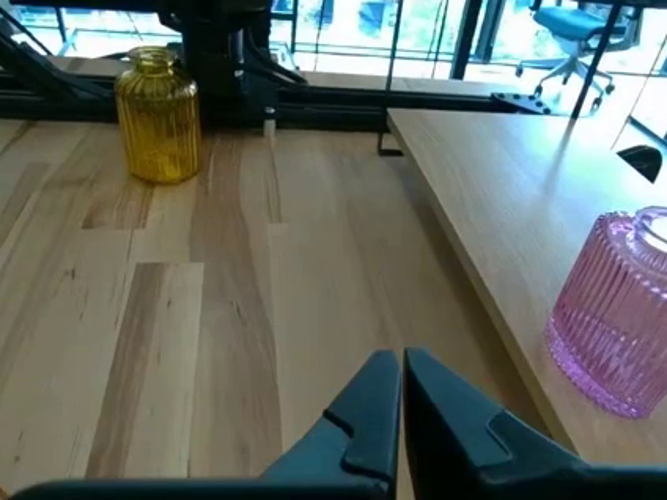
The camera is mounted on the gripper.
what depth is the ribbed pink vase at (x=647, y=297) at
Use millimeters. Close to 198 millimeters.
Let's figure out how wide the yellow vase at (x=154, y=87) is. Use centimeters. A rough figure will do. 6 centimeters, roughly.
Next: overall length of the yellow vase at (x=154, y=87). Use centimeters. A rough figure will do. Around 10 centimeters, longest side.
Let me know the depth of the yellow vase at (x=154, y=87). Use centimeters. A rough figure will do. Estimated at 38 centimeters.
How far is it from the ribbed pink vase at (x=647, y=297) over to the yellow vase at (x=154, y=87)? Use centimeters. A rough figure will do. ~35 centimeters
